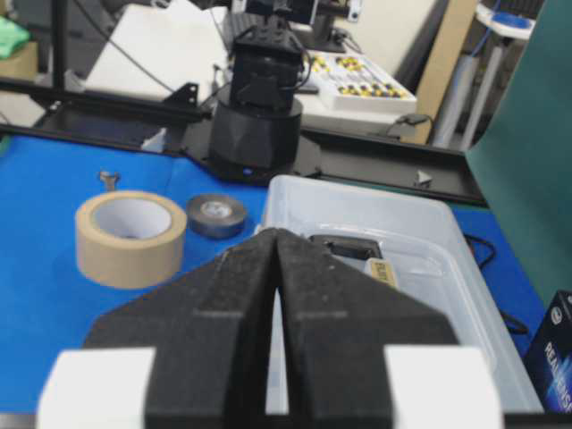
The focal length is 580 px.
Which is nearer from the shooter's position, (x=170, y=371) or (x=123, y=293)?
(x=170, y=371)

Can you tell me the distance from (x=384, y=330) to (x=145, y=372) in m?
0.03

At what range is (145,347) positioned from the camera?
8.0 cm

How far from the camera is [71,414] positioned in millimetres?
69

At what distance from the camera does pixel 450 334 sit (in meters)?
0.08

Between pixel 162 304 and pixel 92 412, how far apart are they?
1.06 inches

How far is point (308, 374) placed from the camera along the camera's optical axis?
0.08m

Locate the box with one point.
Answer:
(402,224)

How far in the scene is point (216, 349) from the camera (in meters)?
0.08

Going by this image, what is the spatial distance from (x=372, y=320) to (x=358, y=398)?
0.048 feet

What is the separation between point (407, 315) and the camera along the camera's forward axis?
88mm

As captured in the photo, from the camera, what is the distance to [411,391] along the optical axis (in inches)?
3.01

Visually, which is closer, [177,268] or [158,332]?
[158,332]

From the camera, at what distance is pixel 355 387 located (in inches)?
3.05

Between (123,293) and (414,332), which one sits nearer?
(414,332)

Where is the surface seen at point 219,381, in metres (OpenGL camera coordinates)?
(-0.008, -0.021, -0.078)

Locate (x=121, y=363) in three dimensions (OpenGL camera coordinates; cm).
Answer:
(-2.2, -1.9, -7.8)

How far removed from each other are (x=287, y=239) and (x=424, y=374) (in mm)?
67
